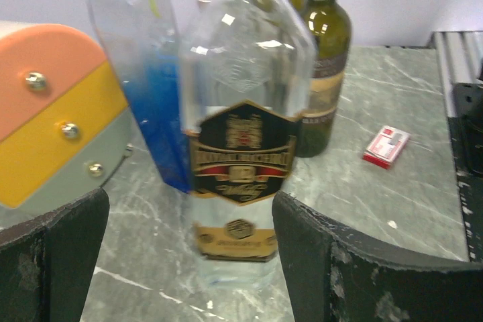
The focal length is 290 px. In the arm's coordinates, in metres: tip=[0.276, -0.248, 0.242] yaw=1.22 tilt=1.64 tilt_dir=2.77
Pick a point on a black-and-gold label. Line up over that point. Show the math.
Black-and-gold label: pixel (242, 147)
Where the gripper would land: (237, 320)
Offset right in the picture ~ 0.030 m
Offset up in the picture ~ 0.030 m
Picture right, in the arm's axes = (cos(yaw), sin(yaw)) = (cos(1.22), sin(1.22)) = (0.344, 0.939)
Picture up, in the arm's axes = (-sin(yaw), cos(yaw)) = (-0.939, 0.344)
Move = offset right * picture right + offset up * picture up = 0.030 * (0.344, 0.939) + 0.030 * (-0.939, 0.344) = (-0.018, 0.038) m
New position = tip + move = (0.276, -0.248) + (-0.018, 0.038) = (0.258, -0.210) m
Length of the move = sqrt((-0.018)**2 + 0.038**2) = 0.042 m
Lined up to begin with (within 0.02 m)? 0.042 >= 0.02, so no
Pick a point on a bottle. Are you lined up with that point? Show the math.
Bottle: pixel (248, 51)
Where the gripper would land: (237, 320)
Offset right in the picture ~ 0.039 m
Offset up in the picture ~ 0.050 m
Picture right, in the arm's axes = (cos(yaw), sin(yaw)) = (cos(1.22), sin(1.22)) = (0.344, 0.939)
Picture up, in the arm's axes = (-sin(yaw), cos(yaw)) = (-0.939, 0.344)
Move = offset right * picture right + offset up * picture up = 0.039 * (0.344, 0.939) + 0.050 * (-0.939, 0.344) = (-0.034, 0.054) m
New position = tip + move = (0.276, -0.248) + (-0.034, 0.054) = (0.242, -0.194) m
Length of the move = sqrt((-0.034)**2 + 0.054**2) = 0.064 m
Lined up (within 0.02 m)? 0.064 >= 0.02, so no
